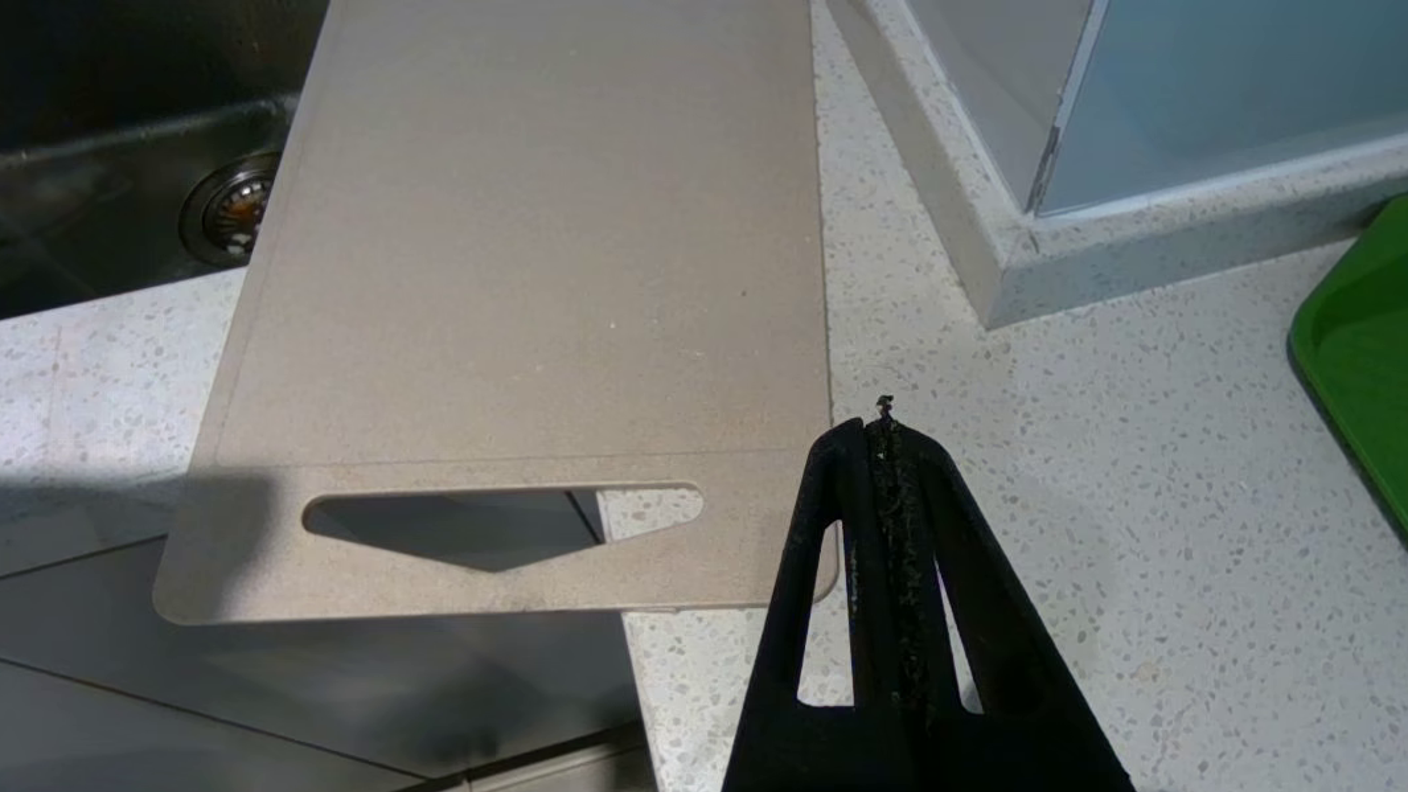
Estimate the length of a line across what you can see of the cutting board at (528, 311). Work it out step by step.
Physical span ≈ 26.2 cm
Opposite edges: (237, 311), (824, 311)
Span in pixels = 824 - 237 = 587 px
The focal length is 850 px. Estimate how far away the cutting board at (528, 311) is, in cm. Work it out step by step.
Distance = focal length · physical span / span in pixels = 850 · 26.2 / 587 = 37.9 cm
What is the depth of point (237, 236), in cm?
65.6
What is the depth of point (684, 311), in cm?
37.3
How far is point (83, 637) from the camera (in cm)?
46.4
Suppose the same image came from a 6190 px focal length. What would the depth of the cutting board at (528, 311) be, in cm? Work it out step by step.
Distance = focal length · physical span / span in pixels = 6190 · 26.2 / 587 = 276.3 cm
